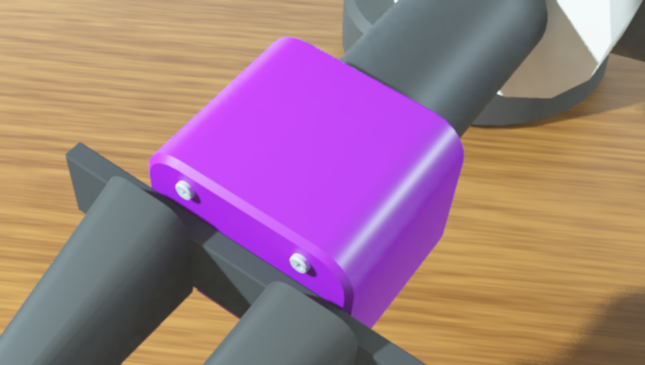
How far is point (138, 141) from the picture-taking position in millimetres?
453

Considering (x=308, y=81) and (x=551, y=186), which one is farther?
(x=551, y=186)

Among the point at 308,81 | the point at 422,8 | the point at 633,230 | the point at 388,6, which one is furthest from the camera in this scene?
the point at 388,6

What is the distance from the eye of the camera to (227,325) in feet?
1.230

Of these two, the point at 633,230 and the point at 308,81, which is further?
the point at 633,230

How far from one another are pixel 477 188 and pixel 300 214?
0.224 metres

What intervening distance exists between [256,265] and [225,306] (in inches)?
0.94

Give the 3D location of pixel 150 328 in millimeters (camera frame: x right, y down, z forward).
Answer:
(-43, 37, 246)

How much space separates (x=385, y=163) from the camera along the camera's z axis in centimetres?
23.3

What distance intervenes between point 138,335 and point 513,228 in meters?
0.217

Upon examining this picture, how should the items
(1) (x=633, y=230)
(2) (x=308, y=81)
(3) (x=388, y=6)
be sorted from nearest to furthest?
(2) (x=308, y=81) → (1) (x=633, y=230) → (3) (x=388, y=6)

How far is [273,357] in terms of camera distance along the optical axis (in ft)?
0.695

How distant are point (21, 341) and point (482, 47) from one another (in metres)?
0.147

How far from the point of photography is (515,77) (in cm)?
33.0

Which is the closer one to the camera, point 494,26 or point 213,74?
point 494,26

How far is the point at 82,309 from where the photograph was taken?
21.8 cm

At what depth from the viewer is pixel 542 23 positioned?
0.980 feet

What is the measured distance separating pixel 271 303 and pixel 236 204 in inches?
0.95

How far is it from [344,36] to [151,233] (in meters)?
0.286

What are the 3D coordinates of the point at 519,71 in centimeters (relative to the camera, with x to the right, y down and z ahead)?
(6.6, -3.7, 32.6)

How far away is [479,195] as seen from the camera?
43.0 cm

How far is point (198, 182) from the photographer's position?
228mm

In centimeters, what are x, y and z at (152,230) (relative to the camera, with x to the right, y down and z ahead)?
(-4.0, 1.1, 22.9)
